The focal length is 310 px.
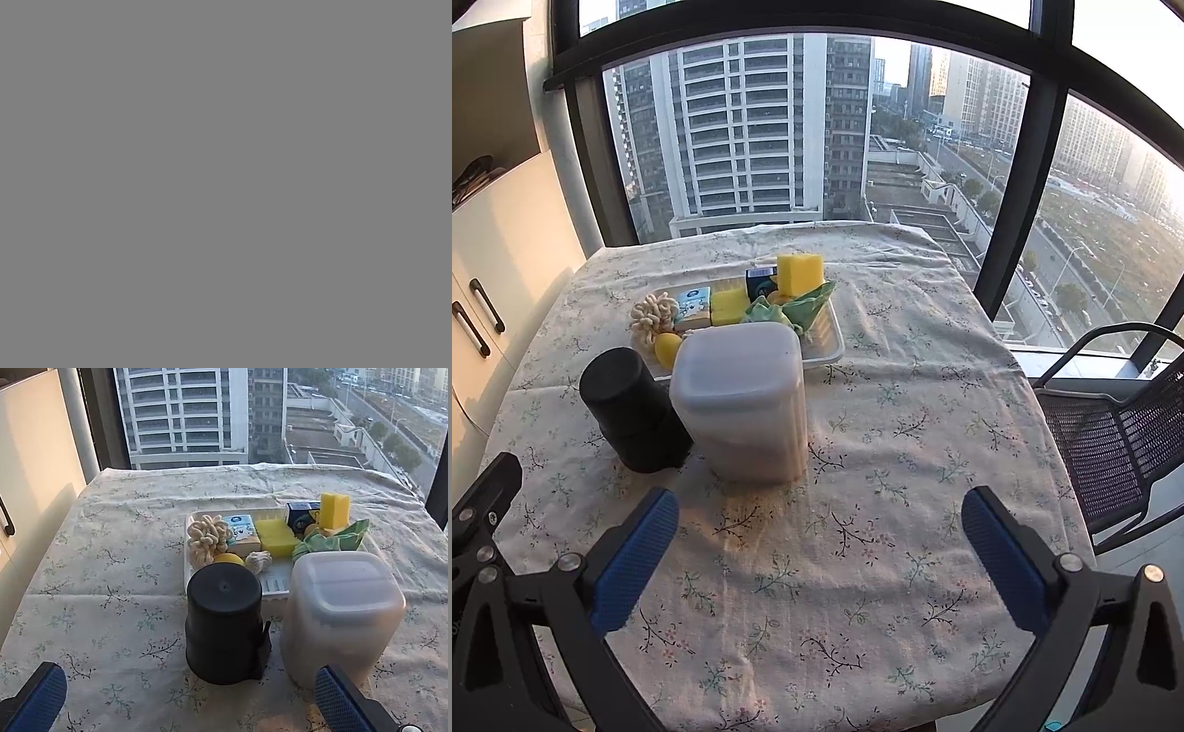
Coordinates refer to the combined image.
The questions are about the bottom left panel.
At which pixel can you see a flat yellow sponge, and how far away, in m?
(276, 536), 0.479 m

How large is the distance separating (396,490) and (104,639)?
69.7 centimetres

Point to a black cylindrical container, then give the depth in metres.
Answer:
(224,629), 0.269 metres

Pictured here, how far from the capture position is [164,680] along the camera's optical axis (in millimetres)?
323

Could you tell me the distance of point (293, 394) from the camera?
2.950 feet

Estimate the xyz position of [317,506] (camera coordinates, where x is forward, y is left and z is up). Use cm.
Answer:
(49.3, -15.4, 7.2)

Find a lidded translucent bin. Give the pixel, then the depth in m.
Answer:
(341,615), 0.248 m

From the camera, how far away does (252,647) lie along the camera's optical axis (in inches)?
11.74

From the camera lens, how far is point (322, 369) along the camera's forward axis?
0.83 m

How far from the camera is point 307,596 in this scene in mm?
267

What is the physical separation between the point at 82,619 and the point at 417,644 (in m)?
0.47

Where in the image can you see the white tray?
(279,588)

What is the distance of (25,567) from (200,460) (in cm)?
69.9

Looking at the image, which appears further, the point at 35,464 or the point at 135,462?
the point at 135,462

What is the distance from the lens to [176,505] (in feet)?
1.94

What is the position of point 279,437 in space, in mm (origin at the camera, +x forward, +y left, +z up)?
(1001, -193, 381)

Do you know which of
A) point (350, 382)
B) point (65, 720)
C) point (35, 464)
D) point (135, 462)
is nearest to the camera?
point (65, 720)

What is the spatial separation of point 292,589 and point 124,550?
307mm

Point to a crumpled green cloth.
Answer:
[335,541]

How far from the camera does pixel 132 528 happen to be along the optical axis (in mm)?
540

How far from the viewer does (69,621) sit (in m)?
0.38

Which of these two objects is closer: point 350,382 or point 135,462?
point 350,382

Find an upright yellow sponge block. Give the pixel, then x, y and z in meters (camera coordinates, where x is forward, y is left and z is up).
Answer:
(335,508), at (0.452, -0.170, 0.065)
